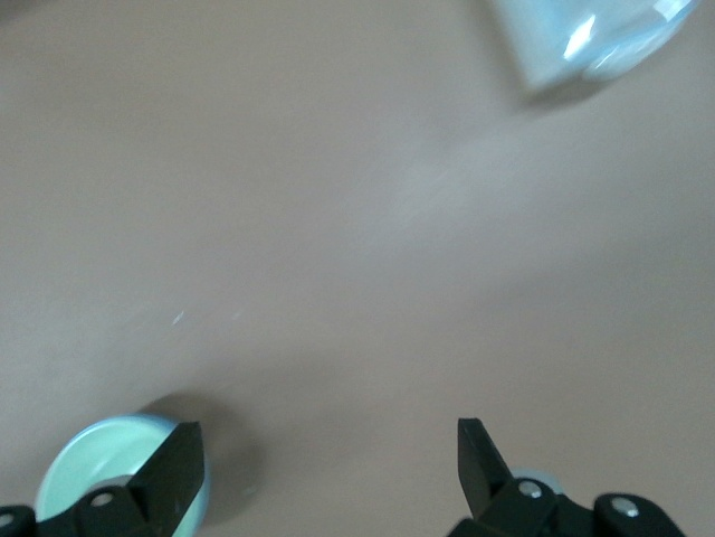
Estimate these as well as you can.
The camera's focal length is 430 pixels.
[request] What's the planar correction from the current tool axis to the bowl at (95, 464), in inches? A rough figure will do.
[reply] Left by 9 in, down by 6 in.
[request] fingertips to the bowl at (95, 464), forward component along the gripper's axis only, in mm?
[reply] Around 209 mm.
